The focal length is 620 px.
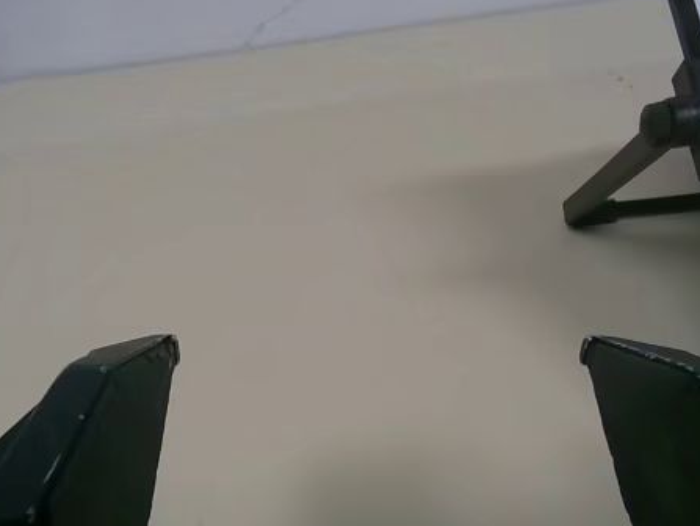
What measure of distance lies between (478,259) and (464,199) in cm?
5.1

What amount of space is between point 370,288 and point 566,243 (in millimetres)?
86

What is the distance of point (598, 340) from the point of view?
0.102 m

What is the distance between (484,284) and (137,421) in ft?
0.621

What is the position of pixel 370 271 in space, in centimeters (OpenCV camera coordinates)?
(0.9, 0.4, 26.6)

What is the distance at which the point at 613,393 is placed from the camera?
0.095 m

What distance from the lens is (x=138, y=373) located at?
0.081m

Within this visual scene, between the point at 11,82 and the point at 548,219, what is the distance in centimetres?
54.1

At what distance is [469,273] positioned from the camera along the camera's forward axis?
0.257 m

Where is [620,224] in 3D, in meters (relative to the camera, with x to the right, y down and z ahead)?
(0.117, -0.016, 0.271)

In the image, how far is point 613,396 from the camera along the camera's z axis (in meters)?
0.095

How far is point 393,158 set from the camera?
0.351 meters

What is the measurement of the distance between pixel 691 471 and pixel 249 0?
0.545 metres

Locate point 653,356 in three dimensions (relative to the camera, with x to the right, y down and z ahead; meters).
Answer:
(0.041, 0.013, 0.085)

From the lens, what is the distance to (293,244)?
290mm

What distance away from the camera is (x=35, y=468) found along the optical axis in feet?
0.196

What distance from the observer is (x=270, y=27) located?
0.553 m

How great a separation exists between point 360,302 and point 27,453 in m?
0.191
